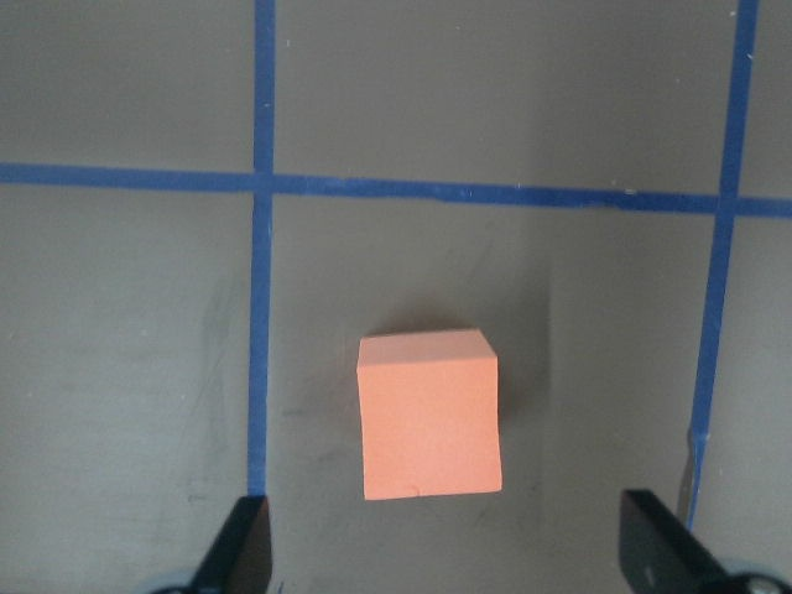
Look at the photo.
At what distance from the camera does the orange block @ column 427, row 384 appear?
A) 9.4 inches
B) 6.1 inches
A
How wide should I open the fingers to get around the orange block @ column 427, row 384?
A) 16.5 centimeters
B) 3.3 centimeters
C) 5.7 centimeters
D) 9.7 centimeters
C
